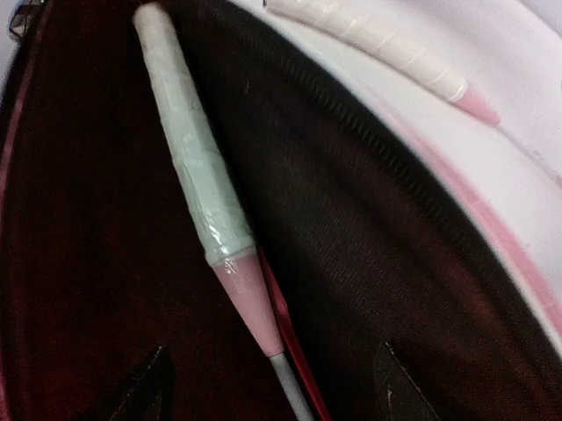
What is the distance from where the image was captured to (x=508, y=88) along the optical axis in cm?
22.5

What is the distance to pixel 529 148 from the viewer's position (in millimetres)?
218

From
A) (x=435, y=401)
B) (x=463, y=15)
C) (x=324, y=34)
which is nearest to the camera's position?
(x=435, y=401)

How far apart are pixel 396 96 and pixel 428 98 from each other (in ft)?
0.103

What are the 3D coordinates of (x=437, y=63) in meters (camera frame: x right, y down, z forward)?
(0.142, -0.129, 0.215)

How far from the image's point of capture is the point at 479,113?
21.3 centimetres

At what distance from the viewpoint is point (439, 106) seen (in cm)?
20.9

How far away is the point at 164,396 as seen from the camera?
8.3 cm

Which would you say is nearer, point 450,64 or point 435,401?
point 435,401

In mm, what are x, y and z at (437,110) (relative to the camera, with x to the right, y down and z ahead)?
(130, -81, 208)

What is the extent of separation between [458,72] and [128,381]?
30.8 cm

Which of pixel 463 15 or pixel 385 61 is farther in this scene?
pixel 463 15

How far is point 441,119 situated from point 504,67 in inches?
5.37

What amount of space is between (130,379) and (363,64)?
0.778 feet

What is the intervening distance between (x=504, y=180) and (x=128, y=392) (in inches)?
11.31

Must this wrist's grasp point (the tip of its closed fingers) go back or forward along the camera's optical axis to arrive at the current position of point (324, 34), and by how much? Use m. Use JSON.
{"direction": "forward", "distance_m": 0.111}

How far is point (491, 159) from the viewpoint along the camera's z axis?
20.9 cm

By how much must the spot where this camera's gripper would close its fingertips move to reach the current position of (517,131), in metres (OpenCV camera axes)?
(0.234, -0.129, 0.125)

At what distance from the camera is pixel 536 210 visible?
0.209m

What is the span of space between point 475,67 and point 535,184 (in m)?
0.125

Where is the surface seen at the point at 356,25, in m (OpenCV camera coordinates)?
(0.066, -0.151, 0.208)

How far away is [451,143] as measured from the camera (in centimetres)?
20.5

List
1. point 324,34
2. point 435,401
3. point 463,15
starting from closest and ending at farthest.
point 435,401 < point 324,34 < point 463,15

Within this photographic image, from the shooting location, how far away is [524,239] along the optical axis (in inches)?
7.99

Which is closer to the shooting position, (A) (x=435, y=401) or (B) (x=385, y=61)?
(A) (x=435, y=401)

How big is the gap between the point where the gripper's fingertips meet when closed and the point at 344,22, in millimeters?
240
